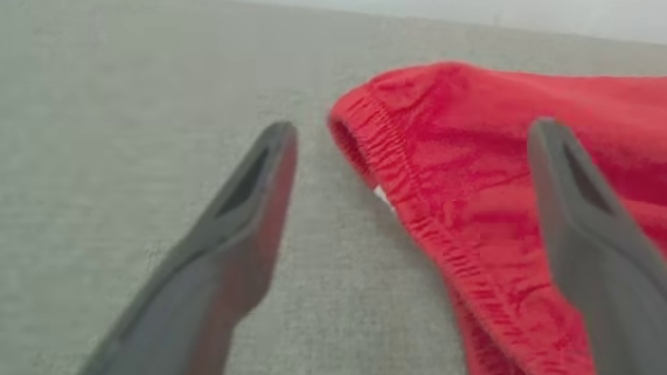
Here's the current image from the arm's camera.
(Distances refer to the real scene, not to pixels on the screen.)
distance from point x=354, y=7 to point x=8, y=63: 0.335 m
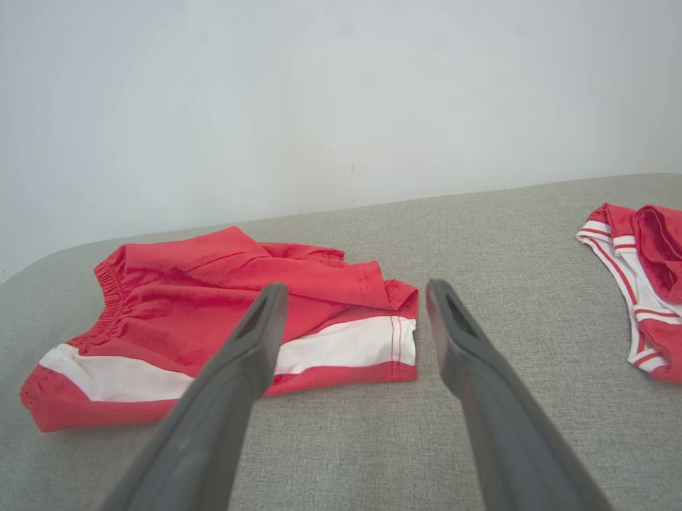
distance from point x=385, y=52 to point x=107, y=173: 0.584 m
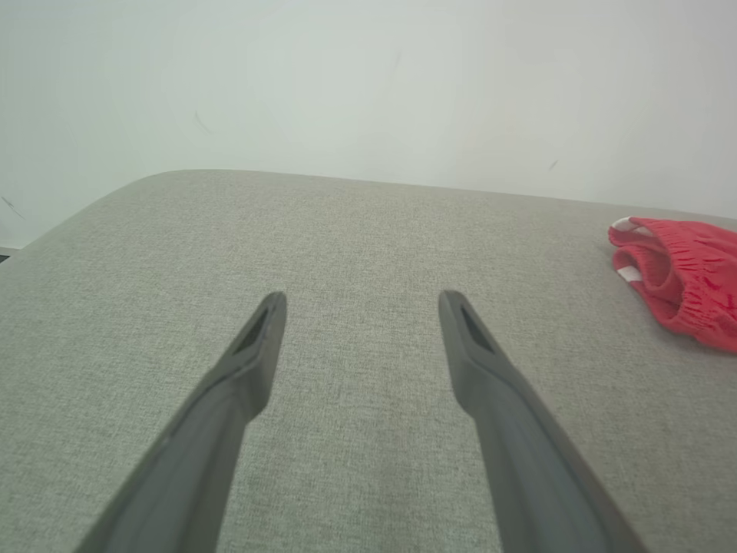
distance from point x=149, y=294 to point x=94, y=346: 0.052 m
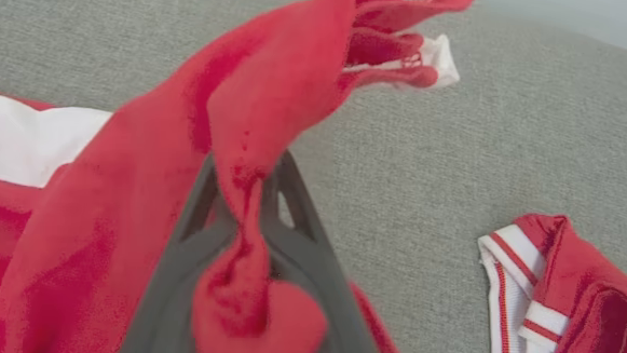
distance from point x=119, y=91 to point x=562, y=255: 0.214 m
